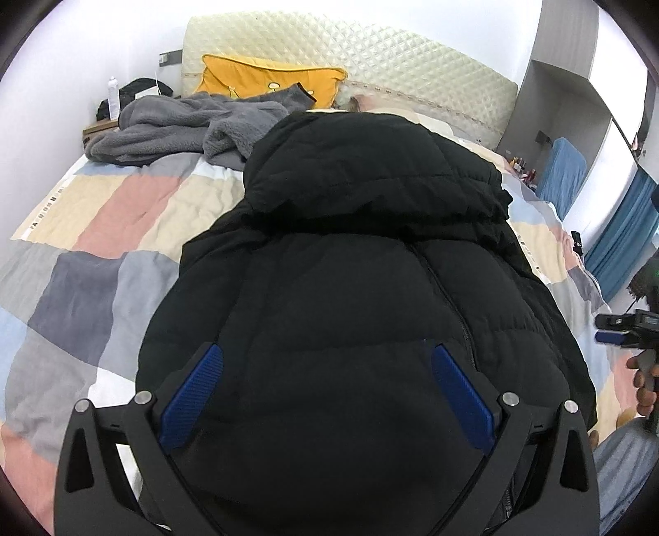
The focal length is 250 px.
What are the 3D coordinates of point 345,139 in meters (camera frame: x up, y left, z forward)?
(0.155, -0.022, 0.265)

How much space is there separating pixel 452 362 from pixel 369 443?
80 millimetres

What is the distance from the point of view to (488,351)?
0.587 feet

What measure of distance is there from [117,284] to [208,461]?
231 millimetres

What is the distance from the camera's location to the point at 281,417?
0.14 m

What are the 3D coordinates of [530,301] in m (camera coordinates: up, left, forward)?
(-0.044, -0.317, 0.298)

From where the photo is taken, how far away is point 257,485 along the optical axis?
3.97 inches

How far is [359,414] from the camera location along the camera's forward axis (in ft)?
0.46

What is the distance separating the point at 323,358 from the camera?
0.553ft

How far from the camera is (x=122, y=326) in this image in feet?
0.66

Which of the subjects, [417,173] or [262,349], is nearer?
[262,349]

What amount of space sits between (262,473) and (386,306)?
0.513ft

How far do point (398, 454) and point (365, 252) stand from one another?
0.20m

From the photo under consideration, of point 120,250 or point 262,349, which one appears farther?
point 120,250

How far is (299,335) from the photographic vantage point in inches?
7.19

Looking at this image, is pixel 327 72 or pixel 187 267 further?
pixel 327 72

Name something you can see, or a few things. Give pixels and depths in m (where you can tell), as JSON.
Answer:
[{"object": "quilted headboard", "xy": [371, 54]}, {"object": "yellow pillow", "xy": [264, 78], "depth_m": 0.785}, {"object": "grey fleece garment", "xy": [181, 128], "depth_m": 0.474}, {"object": "bottle", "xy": [112, 93]}, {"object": "patchwork bedspread", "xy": [103, 231]}, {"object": "black puffer jacket", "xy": [350, 268], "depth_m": 0.243}]

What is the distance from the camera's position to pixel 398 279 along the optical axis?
9.27 inches
